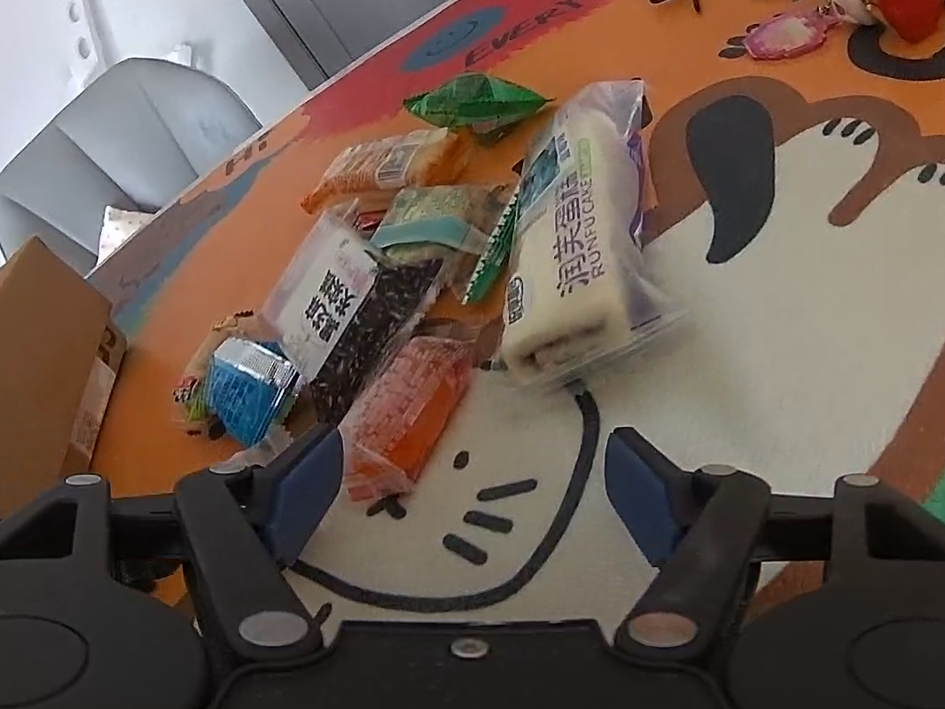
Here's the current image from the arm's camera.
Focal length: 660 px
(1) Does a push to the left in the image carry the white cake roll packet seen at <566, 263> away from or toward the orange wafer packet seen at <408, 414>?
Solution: toward
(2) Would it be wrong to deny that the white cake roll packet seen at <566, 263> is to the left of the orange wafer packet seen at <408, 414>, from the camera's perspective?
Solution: no
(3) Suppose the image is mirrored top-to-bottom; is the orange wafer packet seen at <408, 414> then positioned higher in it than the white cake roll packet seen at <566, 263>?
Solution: yes
